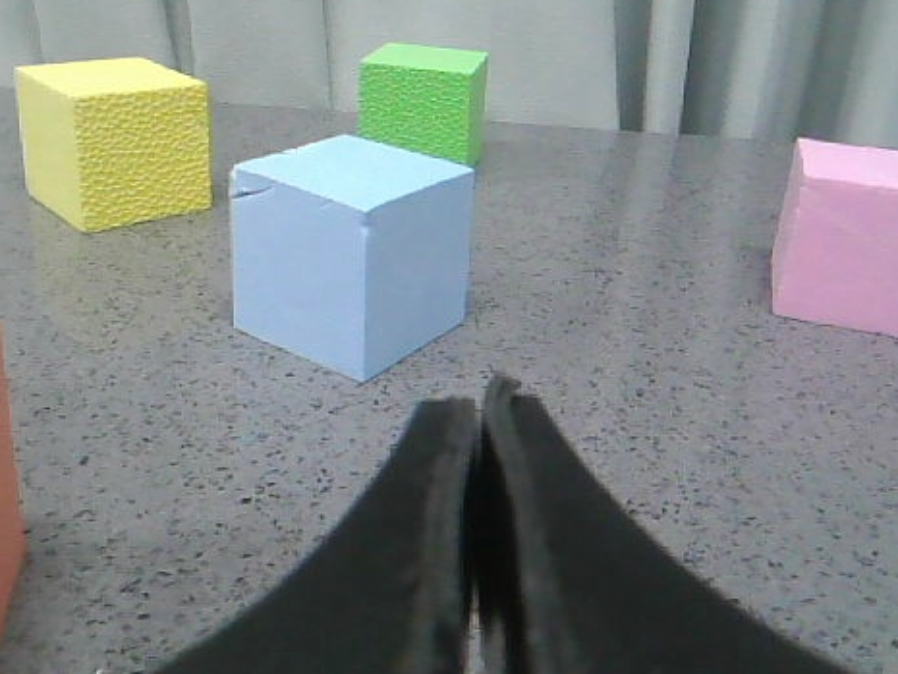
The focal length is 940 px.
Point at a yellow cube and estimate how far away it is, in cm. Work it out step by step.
Pixel: (116, 141)
Edges: (22, 152), (211, 135)
Size in pixels = √((211 - 22)² + (152 - 135)²) = 190 px
Physical size ≈ 8.6 cm
Depth = focal length × physical size / size in pixels = 940 × 8.6 / 190 = 42.5 cm
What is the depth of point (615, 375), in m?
0.325
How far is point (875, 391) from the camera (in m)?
0.328
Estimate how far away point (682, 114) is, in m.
0.671
